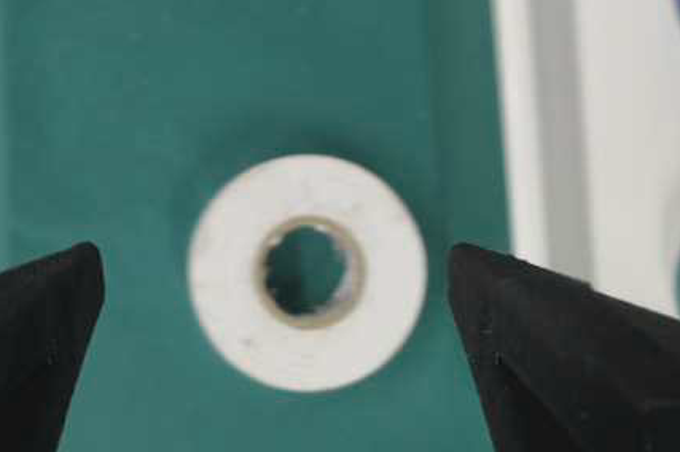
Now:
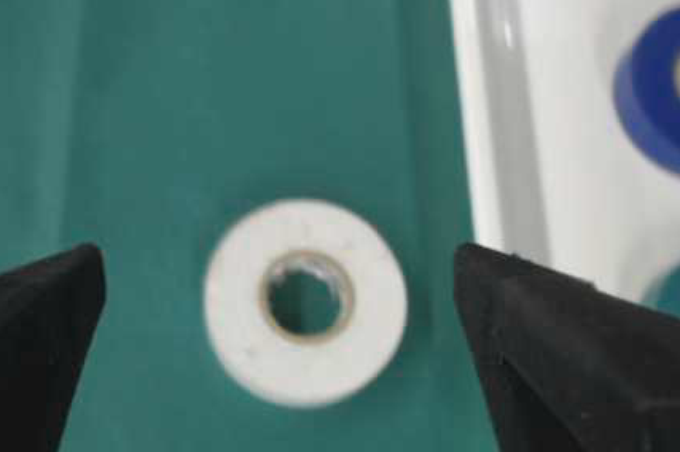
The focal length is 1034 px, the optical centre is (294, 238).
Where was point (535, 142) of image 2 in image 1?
[578, 49]
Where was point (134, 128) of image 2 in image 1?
[88, 57]
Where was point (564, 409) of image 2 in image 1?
on the gripper
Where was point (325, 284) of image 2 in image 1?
[328, 241]
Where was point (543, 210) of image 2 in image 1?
[583, 136]
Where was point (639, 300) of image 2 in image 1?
out of view
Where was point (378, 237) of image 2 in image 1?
[391, 195]
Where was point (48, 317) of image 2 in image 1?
on the gripper
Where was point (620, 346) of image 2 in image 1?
on the gripper
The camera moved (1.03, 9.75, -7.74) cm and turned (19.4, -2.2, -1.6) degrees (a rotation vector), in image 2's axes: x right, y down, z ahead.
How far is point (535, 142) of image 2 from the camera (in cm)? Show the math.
Match in image 1: (578, 49)
Lens distortion: small
With the camera's turn undone = (578, 49) rotated by (-19.4, 2.2, 1.6) degrees = (621, 411)
Parallax in y = 411 − 142 = 269 px
Pixels from centre = 411 − 238 = 173 px
Depth = (focal length × move down − pixels from centre × move ahead) ÷ parallax = (1034 × 9.75 − 173 × (-7.74)) ÷ 269 = (10081.5 − (-1339.02)) ÷ 269 = 11420.52 ÷ 269 = 42.5 cm
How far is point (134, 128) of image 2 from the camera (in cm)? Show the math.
Match in image 1: (88, 57)
Lens distortion: small
With the camera's turn undone = (88, 57) rotated by (-19.4, 2.2, 1.6) degrees = (130, 405)
Parallax in y = 405 − 128 = 277 px
Pixels from centre = 405 − 238 = 167 px
Depth = (focal length × move down − pixels from centre × move ahead) ÷ parallax = (1034 × 9.75 − 167 × (-7.74)) ÷ 277 = (10081.5 − (-1292.58)) ÷ 277 = 11374.08 ÷ 277 = 41.1 cm
